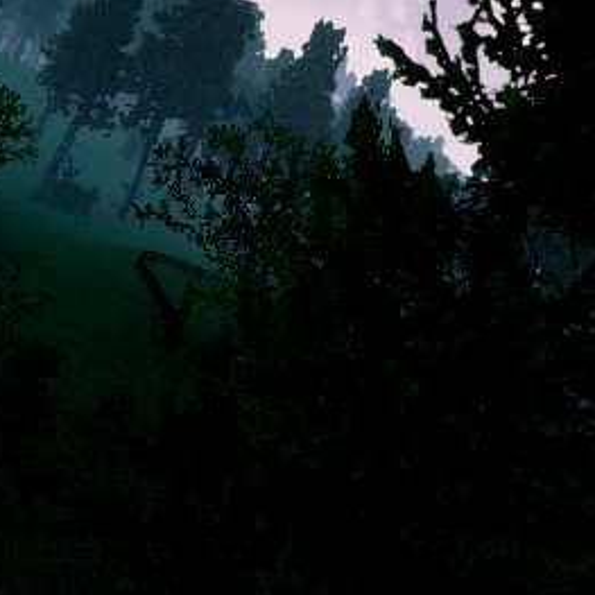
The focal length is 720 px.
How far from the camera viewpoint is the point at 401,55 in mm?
10522

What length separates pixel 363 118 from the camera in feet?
34.8

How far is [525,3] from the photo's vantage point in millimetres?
11679

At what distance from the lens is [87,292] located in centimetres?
5678

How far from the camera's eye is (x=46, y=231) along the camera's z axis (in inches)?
3086
